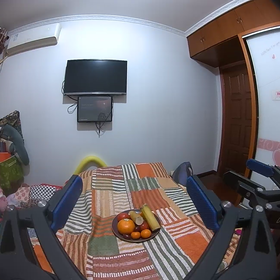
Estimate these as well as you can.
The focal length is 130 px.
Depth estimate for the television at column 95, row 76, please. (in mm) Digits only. 1314
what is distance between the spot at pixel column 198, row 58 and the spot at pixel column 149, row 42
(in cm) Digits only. 86.3
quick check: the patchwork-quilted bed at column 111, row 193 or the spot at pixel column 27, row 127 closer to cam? patchwork-quilted bed at column 111, row 193
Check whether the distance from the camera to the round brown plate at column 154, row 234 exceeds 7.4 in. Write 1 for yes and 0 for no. 1
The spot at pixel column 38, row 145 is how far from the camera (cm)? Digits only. 125.4
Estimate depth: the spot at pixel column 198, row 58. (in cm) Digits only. 172.6
